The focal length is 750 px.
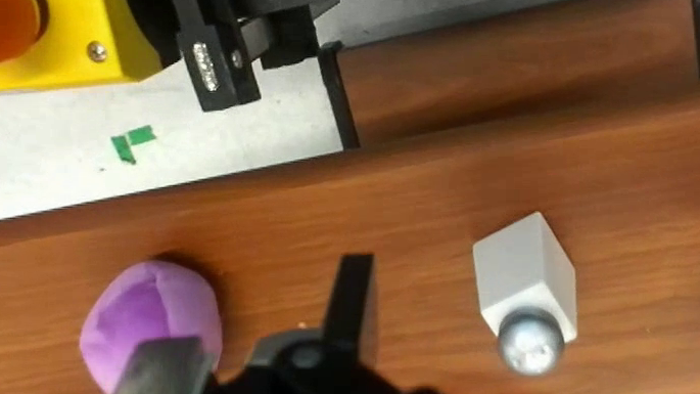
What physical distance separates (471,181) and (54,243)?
21.6 cm

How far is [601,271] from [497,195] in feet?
0.201

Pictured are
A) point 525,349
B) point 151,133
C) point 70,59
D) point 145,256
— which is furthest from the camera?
point 151,133

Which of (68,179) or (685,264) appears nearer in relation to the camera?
(685,264)

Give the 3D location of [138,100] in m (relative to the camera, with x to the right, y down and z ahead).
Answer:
(-0.343, -0.159, 1.300)

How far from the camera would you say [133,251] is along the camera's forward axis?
1.298 feet

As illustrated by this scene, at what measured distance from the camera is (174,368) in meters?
0.112

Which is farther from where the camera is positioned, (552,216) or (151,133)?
(151,133)

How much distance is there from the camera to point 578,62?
0.949 meters

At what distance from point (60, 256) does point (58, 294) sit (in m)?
0.023

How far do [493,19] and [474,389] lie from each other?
2.333 ft

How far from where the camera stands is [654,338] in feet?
1.126

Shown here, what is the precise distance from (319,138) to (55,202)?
0.518m

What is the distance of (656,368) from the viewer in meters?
0.349

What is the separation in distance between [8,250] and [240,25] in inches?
6.99

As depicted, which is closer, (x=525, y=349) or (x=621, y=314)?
(x=525, y=349)

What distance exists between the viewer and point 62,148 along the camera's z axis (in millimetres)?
1376

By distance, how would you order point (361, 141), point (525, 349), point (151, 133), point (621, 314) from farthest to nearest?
point (151, 133)
point (361, 141)
point (621, 314)
point (525, 349)

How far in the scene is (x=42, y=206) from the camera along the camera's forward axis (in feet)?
4.713

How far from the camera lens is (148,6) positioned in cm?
32.0

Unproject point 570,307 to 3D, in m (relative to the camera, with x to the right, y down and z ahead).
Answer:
(0.088, 0.044, 0.290)

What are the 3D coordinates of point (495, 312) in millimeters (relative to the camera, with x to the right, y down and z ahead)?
(55, 43, 276)

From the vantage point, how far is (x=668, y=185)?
1.034 feet
